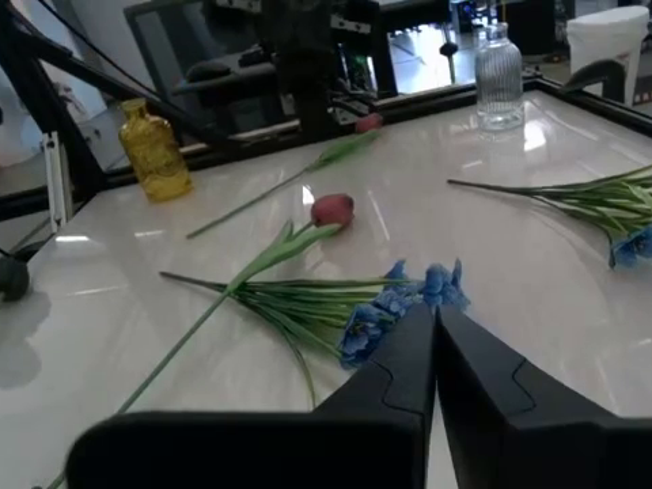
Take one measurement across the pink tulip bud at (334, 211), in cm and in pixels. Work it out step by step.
Real size ~ 3.9 cm
Edges: (311, 211), (352, 211)
Apparent size = 352 - 311 = 41 px
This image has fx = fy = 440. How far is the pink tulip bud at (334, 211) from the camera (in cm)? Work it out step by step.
Depth = focal length * real size / apparent size = 440 * 3.9 / 41 = 41.9 cm
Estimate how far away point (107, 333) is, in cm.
35.9
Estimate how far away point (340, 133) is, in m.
0.706
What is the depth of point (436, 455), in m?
0.219
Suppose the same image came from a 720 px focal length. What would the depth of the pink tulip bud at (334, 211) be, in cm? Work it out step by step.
Depth = focal length * real size / apparent size = 720 * 3.9 / 41 = 68.5 cm
